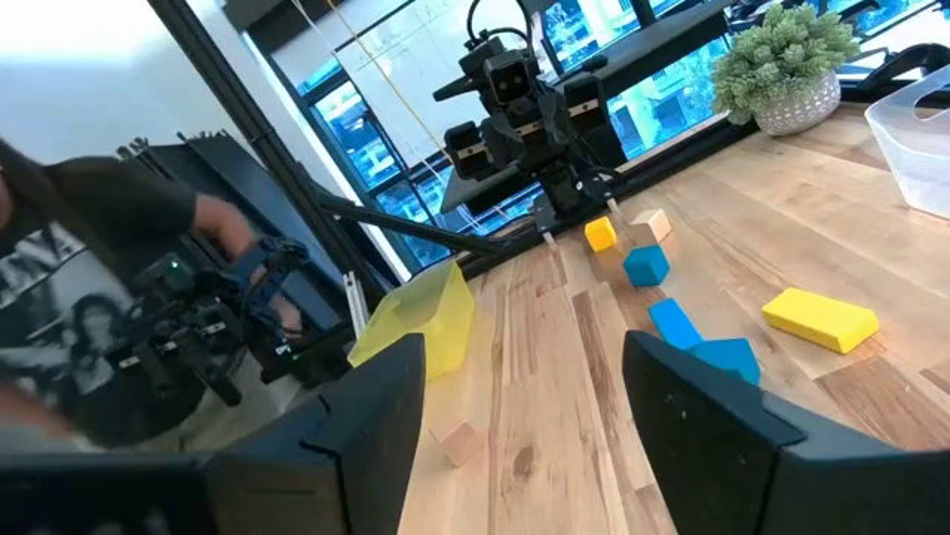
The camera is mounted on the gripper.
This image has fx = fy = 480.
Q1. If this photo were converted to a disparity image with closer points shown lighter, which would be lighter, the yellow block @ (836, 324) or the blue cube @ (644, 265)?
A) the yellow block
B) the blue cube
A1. A

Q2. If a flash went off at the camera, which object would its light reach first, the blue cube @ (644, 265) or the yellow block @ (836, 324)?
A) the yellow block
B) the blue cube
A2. A

